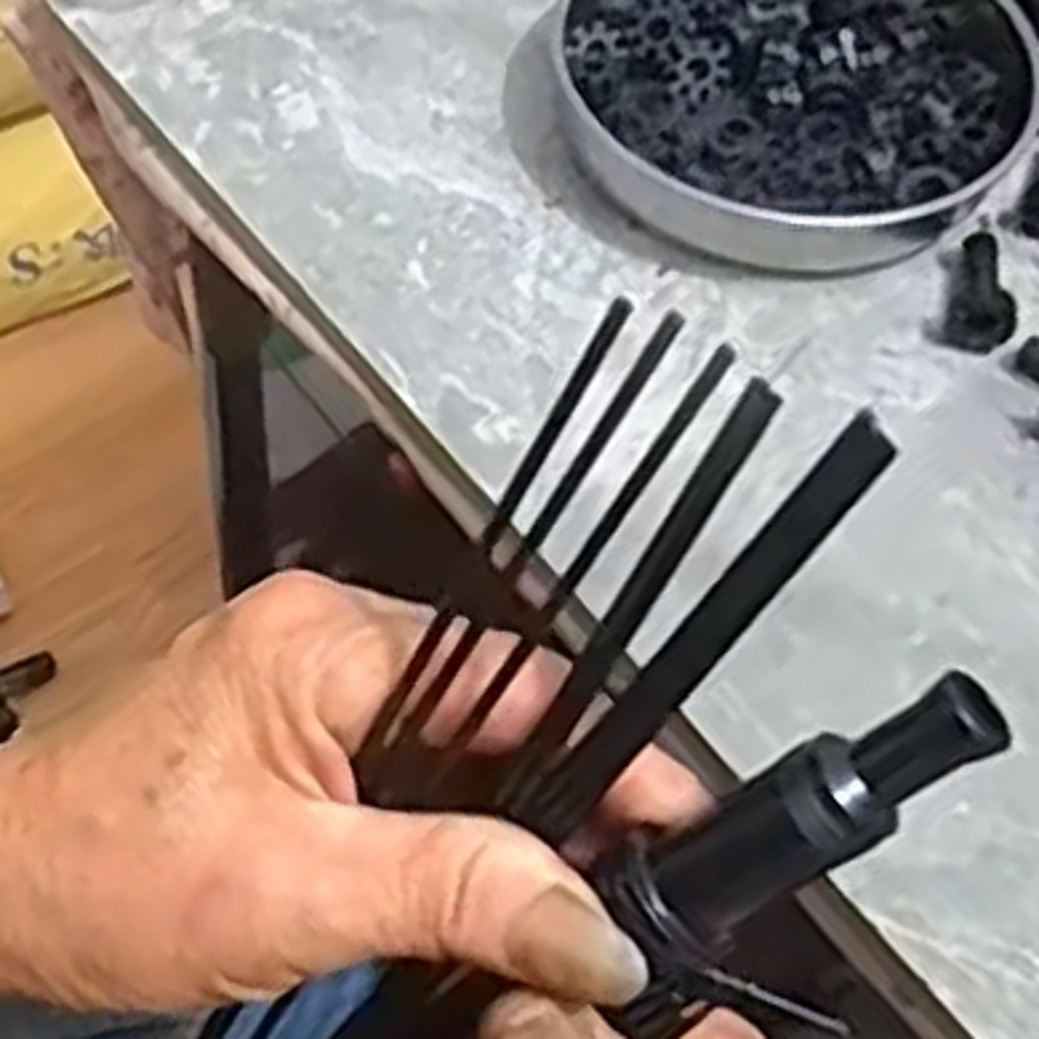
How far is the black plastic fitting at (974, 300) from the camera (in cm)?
43.4
